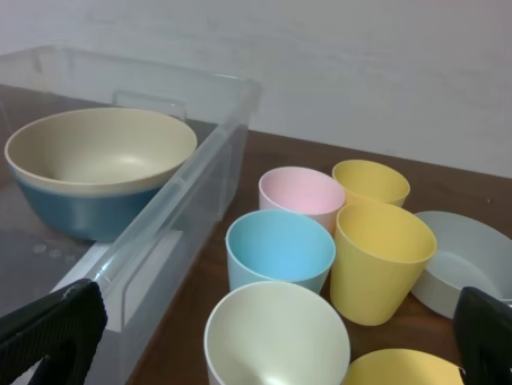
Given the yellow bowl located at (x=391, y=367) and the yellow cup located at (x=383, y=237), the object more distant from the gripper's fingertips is the yellow cup.
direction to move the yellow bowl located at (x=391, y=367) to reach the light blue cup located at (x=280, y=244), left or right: left
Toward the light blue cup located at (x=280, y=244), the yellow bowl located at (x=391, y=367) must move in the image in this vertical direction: up.
